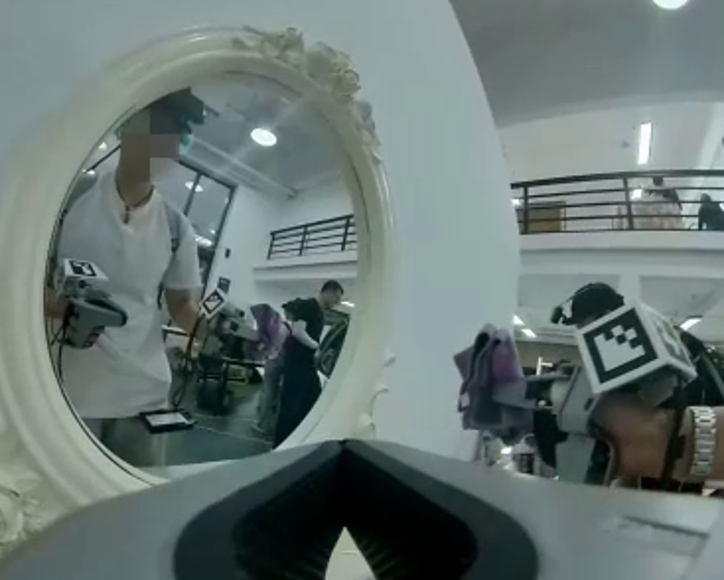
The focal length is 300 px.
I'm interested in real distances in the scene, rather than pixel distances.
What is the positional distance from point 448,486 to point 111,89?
0.380 m

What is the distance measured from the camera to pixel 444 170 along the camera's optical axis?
79.1 centimetres

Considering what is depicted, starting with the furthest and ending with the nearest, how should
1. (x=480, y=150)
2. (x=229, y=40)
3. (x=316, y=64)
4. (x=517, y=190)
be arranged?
(x=517, y=190), (x=480, y=150), (x=316, y=64), (x=229, y=40)

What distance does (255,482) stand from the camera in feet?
0.238

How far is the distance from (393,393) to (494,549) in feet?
1.856

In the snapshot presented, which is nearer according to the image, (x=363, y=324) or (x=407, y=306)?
(x=363, y=324)

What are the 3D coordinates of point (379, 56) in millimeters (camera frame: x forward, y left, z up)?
(543, -46, 493)

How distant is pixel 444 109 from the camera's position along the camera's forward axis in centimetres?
82.0

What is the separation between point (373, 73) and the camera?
523 mm

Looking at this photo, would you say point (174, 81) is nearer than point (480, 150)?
Yes

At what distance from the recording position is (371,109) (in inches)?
18.51

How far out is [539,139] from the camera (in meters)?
4.017

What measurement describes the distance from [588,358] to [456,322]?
65.3cm

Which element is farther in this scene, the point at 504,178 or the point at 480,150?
the point at 504,178

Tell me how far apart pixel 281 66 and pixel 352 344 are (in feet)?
1.487

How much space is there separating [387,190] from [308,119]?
185mm

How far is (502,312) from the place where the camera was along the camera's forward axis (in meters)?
1.427

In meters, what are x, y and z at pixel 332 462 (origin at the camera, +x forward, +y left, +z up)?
(0.092, 0.009, -0.059)

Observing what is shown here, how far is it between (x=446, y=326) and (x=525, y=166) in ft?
14.897

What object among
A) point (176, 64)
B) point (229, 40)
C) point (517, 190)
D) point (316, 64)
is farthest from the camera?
point (517, 190)

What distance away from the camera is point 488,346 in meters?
0.333

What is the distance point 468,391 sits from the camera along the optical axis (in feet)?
1.115

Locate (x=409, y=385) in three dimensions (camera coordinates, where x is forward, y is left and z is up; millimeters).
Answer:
(643, -107, -212)
